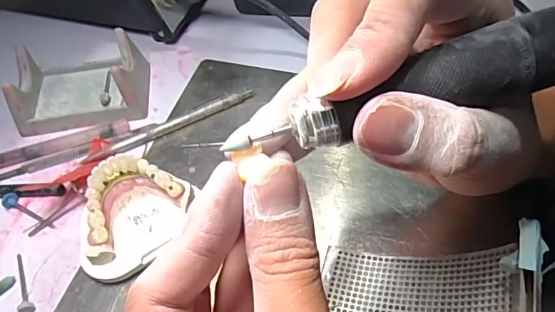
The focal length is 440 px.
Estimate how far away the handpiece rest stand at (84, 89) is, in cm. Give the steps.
Opposite edges: (2, 92), (150, 68)
Real size ≈ 11.8 cm
Size in the image = √((150 − 2)² + (92 − 68)²) = 150 px
Depth = focal length × real size / size in the image = 440 × 11.8 / 150 = 34.6 cm
